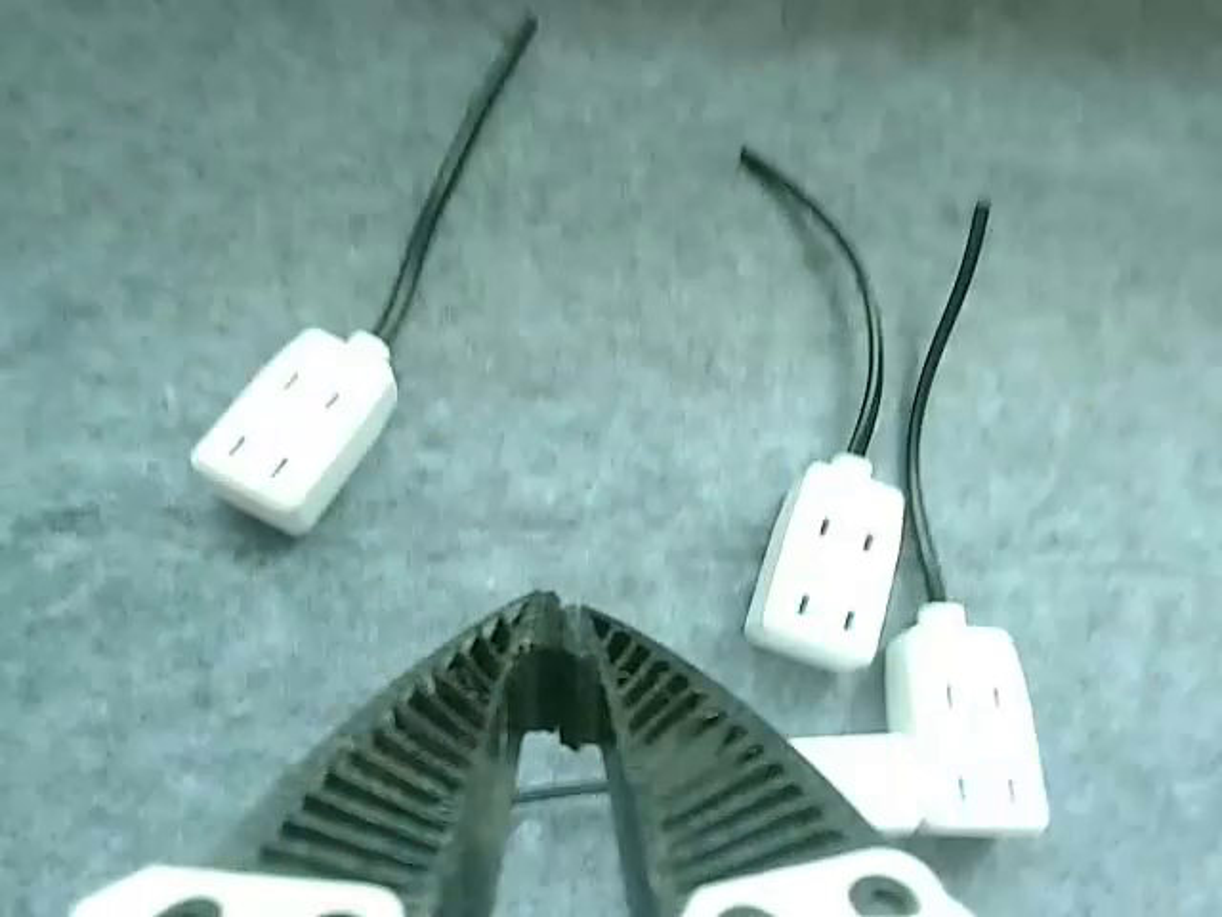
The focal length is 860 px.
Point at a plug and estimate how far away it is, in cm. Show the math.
Pixel: (277, 457)
Edge pixels: (237, 507), (373, 337)
Span in the image = √((373 - 237)² + (507 - 337)²) = 218 px
Actual span ≈ 5.7 cm
Depth = focal length · actual span / span in the image = 860 · 5.7 / 218 = 22.5 cm
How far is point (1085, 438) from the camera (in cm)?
26.1
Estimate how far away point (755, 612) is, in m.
0.220
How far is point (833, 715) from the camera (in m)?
0.222
